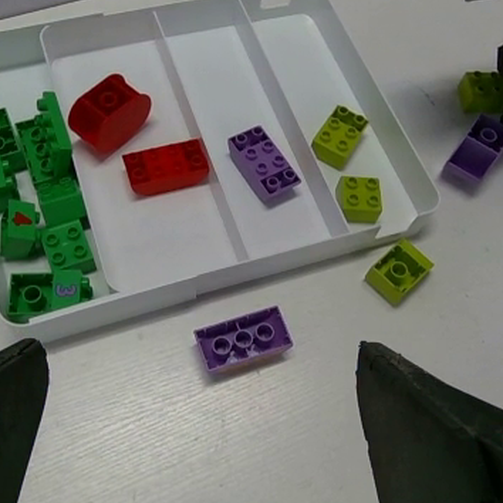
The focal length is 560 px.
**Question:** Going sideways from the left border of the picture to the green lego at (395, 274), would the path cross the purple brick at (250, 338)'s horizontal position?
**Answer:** yes

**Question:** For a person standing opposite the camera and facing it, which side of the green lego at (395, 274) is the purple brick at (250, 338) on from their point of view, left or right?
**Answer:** right

